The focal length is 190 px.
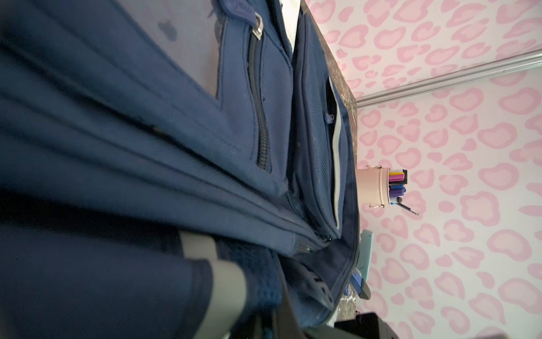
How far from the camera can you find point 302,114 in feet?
0.47

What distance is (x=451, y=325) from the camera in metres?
0.53

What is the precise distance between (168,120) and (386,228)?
79.1 cm

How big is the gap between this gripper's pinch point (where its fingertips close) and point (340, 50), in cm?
64.7

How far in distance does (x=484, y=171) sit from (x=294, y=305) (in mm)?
762

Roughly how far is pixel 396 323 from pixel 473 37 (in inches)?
31.21

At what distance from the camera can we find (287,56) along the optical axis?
15.7 centimetres

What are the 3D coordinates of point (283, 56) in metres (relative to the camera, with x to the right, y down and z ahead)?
(0.016, -0.084, 0.151)

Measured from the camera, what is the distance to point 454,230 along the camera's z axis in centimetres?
56.0

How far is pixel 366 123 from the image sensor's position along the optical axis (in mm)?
767

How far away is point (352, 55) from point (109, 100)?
68.5cm

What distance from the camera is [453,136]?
600mm

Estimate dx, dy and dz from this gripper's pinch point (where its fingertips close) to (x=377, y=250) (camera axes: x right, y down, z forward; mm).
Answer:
(402, 217, 572)

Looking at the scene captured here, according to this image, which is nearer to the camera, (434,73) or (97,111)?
(97,111)

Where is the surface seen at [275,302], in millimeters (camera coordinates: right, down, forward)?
(4, 45, 69)

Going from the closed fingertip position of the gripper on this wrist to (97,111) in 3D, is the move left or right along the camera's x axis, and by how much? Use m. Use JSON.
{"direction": "left", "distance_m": 0.038}

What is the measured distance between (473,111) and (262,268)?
0.84m

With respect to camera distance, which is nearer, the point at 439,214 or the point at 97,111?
the point at 97,111

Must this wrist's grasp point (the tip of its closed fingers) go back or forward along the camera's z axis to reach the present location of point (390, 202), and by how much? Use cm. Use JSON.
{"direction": "forward", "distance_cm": 39.4}

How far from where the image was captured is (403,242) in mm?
628

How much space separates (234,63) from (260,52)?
0.137 ft

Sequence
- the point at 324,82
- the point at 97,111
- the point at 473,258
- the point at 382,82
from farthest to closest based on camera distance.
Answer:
the point at 382,82 > the point at 473,258 > the point at 324,82 > the point at 97,111

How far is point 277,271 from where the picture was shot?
0.08 m

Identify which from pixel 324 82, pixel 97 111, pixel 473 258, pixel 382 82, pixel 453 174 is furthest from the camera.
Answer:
pixel 382 82

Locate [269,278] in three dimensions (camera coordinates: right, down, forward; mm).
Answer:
(2, 40, 74)

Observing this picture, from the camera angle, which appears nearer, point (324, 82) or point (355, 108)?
point (324, 82)

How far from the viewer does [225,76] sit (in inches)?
3.28
